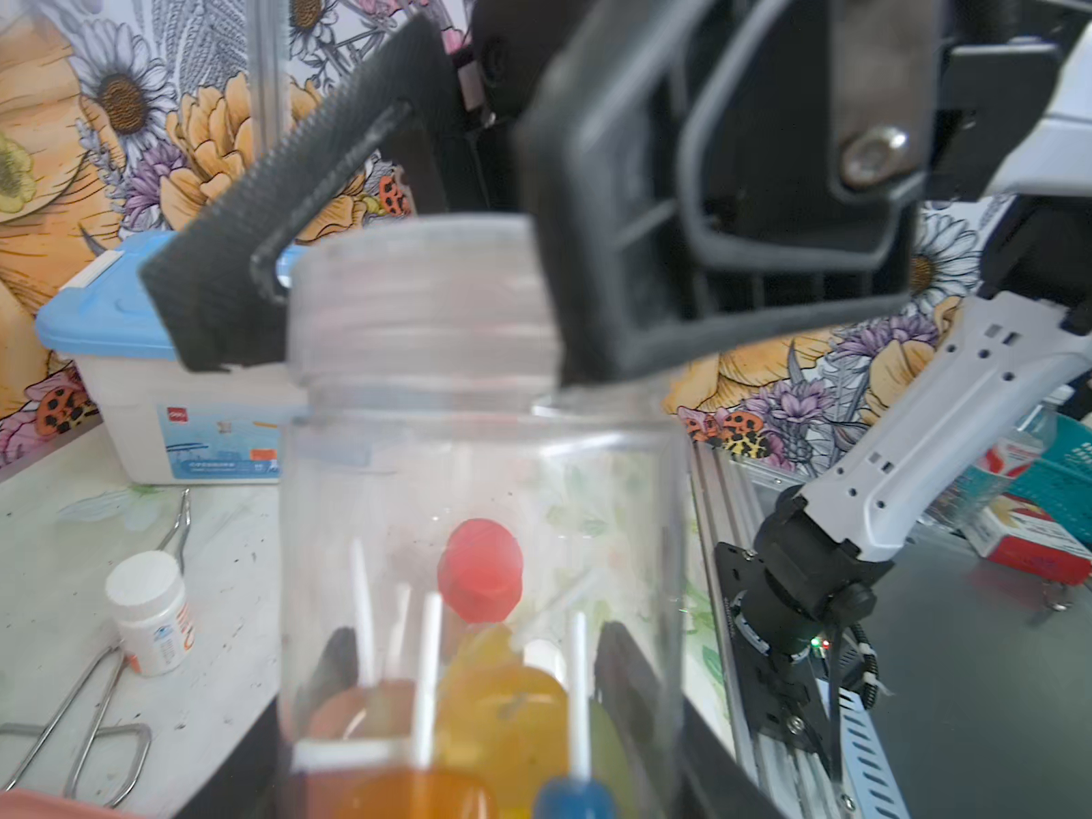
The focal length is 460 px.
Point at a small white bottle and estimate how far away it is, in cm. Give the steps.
Location: (142, 587)
Opposite edges: (134, 554), (171, 669)
Apparent size = sqrt((171 - 134)**2 + (669 - 554)**2) = 121 px
Physical size ~ 9.0 cm
Depth = focal length * physical size / apparent size = 460 * 9.0 / 121 = 34.2 cm
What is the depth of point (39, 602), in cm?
37.4
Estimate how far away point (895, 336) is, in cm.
59.1
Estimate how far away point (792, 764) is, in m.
0.378
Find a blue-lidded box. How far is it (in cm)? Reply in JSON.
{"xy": [192, 424], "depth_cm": 44.1}
